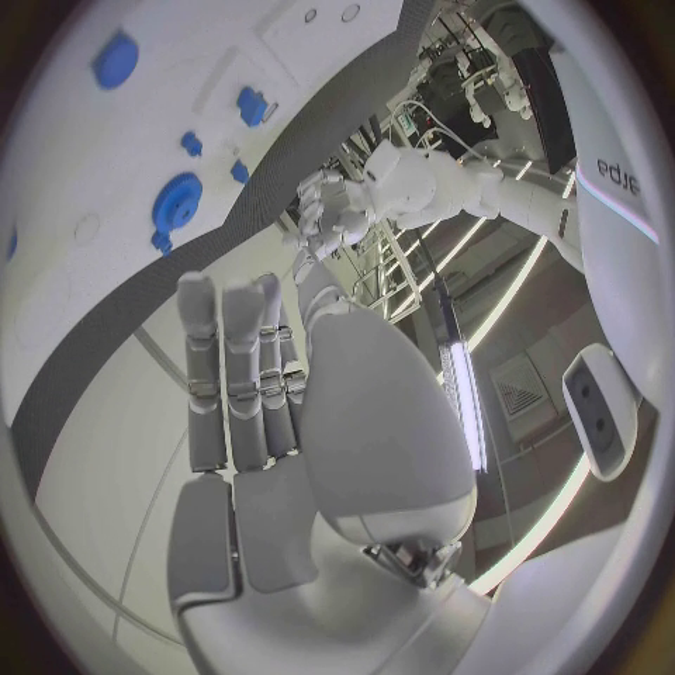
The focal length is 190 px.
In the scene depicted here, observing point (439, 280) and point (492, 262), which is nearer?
point (439, 280)

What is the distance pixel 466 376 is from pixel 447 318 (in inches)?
7.47

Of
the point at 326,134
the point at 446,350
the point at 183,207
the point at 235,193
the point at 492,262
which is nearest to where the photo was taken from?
the point at 183,207

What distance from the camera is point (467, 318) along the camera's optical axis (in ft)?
9.669

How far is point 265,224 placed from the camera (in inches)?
22.89

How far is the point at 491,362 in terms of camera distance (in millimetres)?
2036

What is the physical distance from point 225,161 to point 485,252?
4212mm

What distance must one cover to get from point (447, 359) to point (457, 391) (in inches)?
4.09

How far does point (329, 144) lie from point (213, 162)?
396 mm

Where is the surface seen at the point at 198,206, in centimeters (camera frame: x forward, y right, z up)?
(19.3, -17.5, 13.9)

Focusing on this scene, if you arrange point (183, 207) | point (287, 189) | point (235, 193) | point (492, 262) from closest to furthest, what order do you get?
point (183, 207) → point (235, 193) → point (287, 189) → point (492, 262)

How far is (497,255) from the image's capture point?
2.556 meters

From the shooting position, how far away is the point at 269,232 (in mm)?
1208

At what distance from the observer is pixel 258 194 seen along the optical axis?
34.5cm

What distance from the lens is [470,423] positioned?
487 millimetres

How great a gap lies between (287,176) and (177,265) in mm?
299

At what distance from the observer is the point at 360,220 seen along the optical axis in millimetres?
247

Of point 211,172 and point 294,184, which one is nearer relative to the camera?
point 211,172

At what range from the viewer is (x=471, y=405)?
19.62 inches

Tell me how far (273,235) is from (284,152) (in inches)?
40.95

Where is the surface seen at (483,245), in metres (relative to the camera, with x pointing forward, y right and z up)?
(2.867, 2.998, 1.451)

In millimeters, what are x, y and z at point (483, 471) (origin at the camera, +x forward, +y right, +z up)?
(397, 446, -316)
